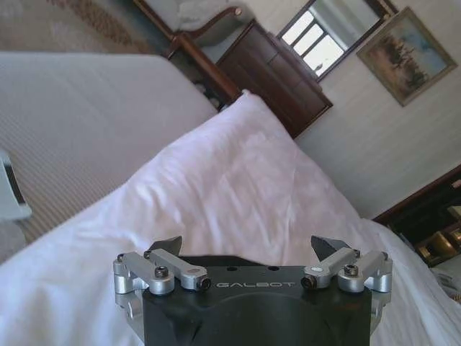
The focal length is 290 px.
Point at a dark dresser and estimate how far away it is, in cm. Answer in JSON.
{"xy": [258, 63], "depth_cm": 285.8}
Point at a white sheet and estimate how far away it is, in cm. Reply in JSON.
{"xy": [234, 187], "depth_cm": 67.1}
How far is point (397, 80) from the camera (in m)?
3.069
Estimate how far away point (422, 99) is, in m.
3.088
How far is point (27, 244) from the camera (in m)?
0.415
